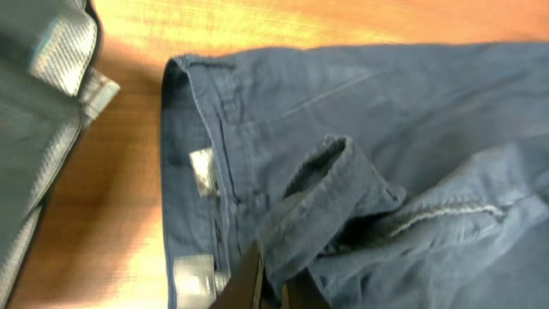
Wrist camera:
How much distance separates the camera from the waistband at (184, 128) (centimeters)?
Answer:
Roughly 24.0 cm from the viewpoint.
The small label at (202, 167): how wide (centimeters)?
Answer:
Looks like 1.8 cm.
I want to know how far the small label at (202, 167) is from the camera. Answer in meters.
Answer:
0.236 m.
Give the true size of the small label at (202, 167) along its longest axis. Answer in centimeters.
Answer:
That's around 3.9 cm.
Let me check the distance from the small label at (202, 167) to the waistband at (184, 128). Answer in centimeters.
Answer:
approx 3.8 cm
